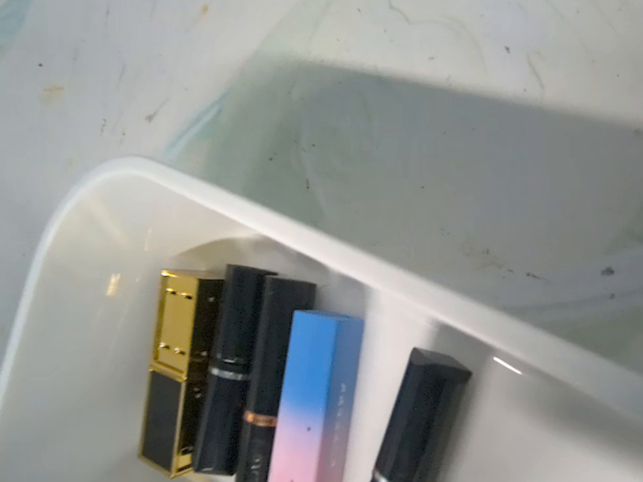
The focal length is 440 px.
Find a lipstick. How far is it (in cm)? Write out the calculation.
Location: (422, 415)
Endpoints: (385, 435), (445, 454)
Apparent size = sqrt((445 - 385)^2 + (454 - 435)^2) = 63 px
Actual size: about 1.9 cm
Distance from the camera = focal length * actual size / apparent size = 440 * 1.9 / 63 = 13.3 cm
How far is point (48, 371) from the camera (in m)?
0.167
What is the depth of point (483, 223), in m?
0.152
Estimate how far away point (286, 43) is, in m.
0.200
